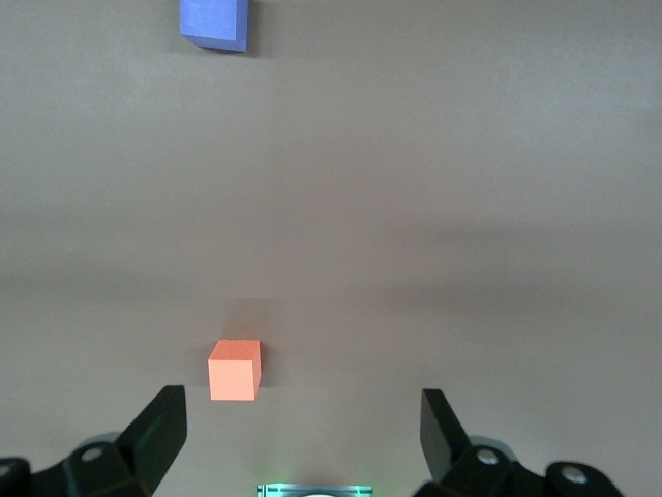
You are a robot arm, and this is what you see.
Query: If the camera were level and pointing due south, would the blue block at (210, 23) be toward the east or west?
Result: East
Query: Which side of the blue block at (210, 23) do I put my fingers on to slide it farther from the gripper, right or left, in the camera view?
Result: Right
